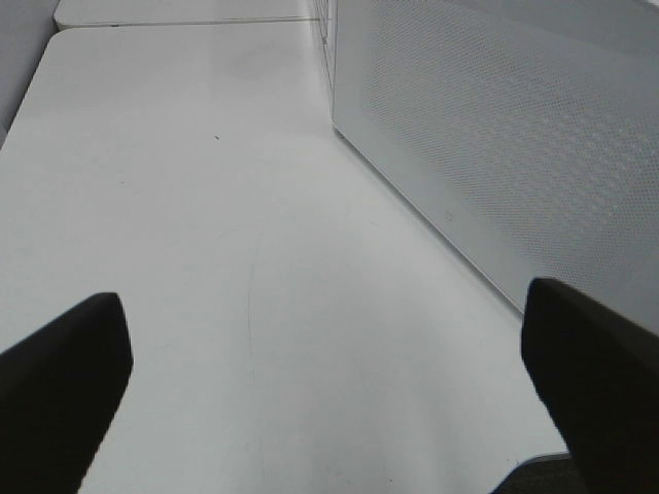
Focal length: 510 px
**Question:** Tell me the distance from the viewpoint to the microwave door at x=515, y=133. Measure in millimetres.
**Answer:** Looks like 323 mm.

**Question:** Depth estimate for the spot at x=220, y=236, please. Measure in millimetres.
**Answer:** 456 mm.

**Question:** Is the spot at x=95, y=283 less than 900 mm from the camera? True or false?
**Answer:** true

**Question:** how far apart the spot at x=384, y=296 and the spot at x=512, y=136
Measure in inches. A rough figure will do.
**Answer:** Somewhere around 6 in.

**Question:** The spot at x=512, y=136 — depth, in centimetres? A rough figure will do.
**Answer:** 33 cm from the camera.

